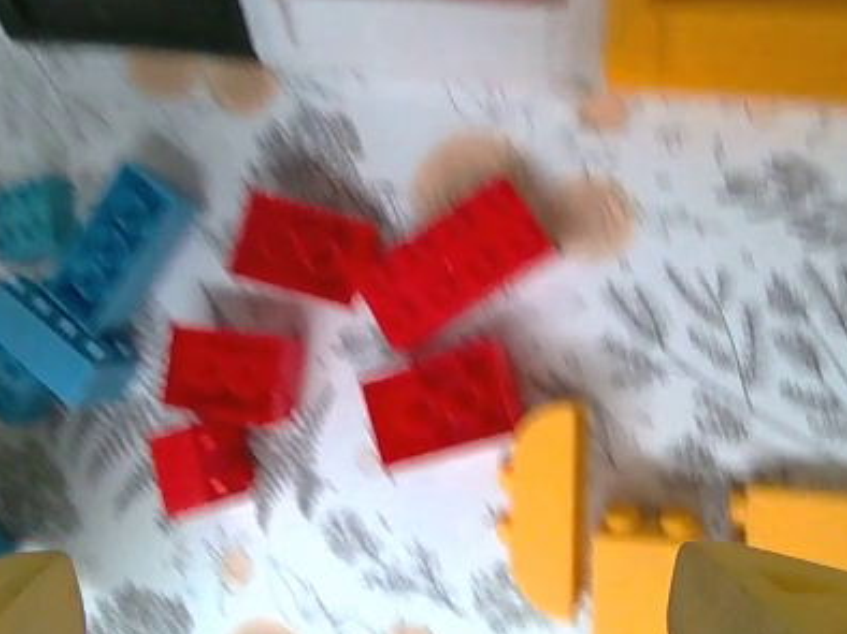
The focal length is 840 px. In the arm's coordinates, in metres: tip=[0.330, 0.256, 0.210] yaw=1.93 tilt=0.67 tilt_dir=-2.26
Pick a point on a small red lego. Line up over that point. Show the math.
Small red lego: pixel (308, 250)
Going straight down, the gripper lands at: (577, 452)
Gap right in the image ~ -0.093 m
Gap up in the image ~ 0.069 m
Image right, in the arm's axes = (cos(yaw), sin(yaw)) = (cos(1.93), sin(1.93)) = (-0.352, 0.936)
Image up, in the arm's axes = (-sin(yaw), cos(yaw)) = (-0.936, -0.352)
Move = gap right * image right + gap up * image up = -0.093 * (-0.352, 0.936) + 0.069 * (-0.936, -0.352) = (-0.032, -0.111) m
Goal = tip + move = (0.330, 0.256) + (-0.032, -0.111) = (0.298, 0.145) m
Distance to move = sqrt((-0.032)**2 + (-0.111)**2) = 0.116 m
Lined up to begin with (within 0.02 m)? 0.116 >= 0.02, so no
